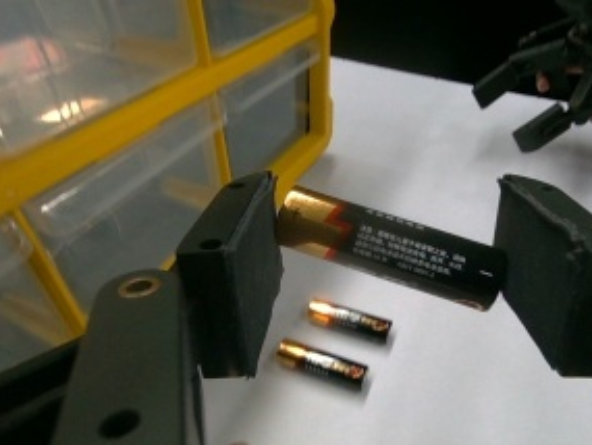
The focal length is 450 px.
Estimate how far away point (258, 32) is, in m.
0.278
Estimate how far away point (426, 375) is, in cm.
24.7
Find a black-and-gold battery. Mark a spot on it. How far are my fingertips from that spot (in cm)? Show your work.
Where the fingertips would meet: pixel (380, 229), depth ≈ 10.8 cm
Black-and-gold battery: pixel (302, 358), depth ≈ 23.9 cm
Forward = object depth − fingertip depth = 23.9 − 10.8 = 13.1 cm
Right of the fingertips ≈ -3.6 cm
Down from the fingertips ≈ 6.3 cm
Total distance = √(forward² + right² + down²) = √(13.1² + (-3.6)² + 6.3²) = 15.0 cm
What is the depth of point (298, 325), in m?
0.267
